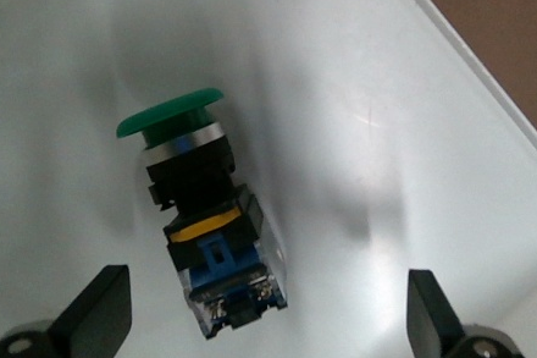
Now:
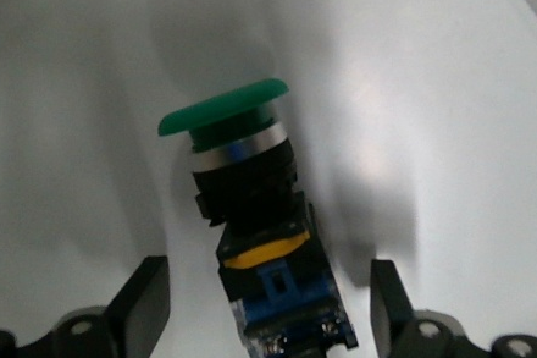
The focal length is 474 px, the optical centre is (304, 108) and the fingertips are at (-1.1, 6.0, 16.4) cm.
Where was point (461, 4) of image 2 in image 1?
[373, 20]
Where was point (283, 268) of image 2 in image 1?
[220, 240]
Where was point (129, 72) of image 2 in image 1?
[97, 88]
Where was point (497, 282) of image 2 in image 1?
[424, 253]
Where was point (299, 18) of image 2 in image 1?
[237, 38]
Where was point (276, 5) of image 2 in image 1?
[217, 28]
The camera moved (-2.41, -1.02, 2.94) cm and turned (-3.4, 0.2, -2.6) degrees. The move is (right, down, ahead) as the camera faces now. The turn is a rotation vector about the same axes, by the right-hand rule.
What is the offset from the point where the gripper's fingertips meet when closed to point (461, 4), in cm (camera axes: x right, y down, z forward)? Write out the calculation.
Match in image 1: (373, 20)
Lens distortion: small
With the camera's turn undone = (373, 20) rotated by (3.4, -0.2, 2.6) degrees = (377, -6)
Parallax in x = 377 - 461 = -84 px
Pixels from centre = 377 - 304 = 73 px
Depth = (focal length × move right - pixels from centre × move ahead) / parallax = (474 × (-2.41) - 73 × 2.94) / (-84) = (-1142.34 - 214.62) / (-84) = -1356.96 / (-84) = 16.2 cm
Right of the camera = (x - centre x) × depth / focal length = (461 - 304) × 16.2 / 474 = 5.4 cm
Down from the camera = (y - centre y) × depth / focal length = (4 - 108) × 16.2 / 474 = -3.6 cm
From the fingertips = (right, down, depth) - fingertips = (5.4, -3.6, 16.2) - (-1.1, 6.0, 16.4) = (6.5, -9.6, -0.2) cm
Between the fingers? no
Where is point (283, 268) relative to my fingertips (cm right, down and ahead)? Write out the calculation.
Match in image 1: (220, 240)
Lens distortion: small
With the camera's turn undone = (220, 240) rotated by (3.4, -0.2, 2.6) degrees = (214, 206)
Parallax in x = 214 - 283 = -69 px
Pixels from centre = 214 - 304 = -90 px
Depth = (focal length × move right - pixels from centre × move ahead) / parallax = (474 × (-2.41) - (-90) × 2.94) / (-69) = (-1142.34 - (-264.6)) / (-69) = -877.74 / (-69) = 12.7 cm
Right of the camera = (x - centre x) × depth / focal length = (283 - 304) × 12.7 / 474 = -0.6 cm
Down from the camera = (y - centre y) × depth / focal length = (268 - 108) × 12.7 / 474 = 4.3 cm
From the fingertips = (right, down, depth) - fingertips = (-0.6, 4.3, 12.7) - (-1.1, 6.0, 16.4) = (0.5, -1.7, -3.7) cm
Between the fingers? no
